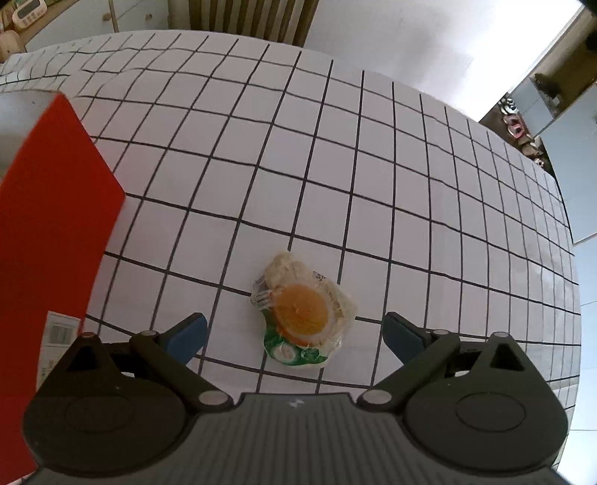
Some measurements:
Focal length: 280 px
A grasp on the burger snack requires a jaw opening of about 6 centimeters.
The z-distance from the camera to the burger snack is 14 centimeters.
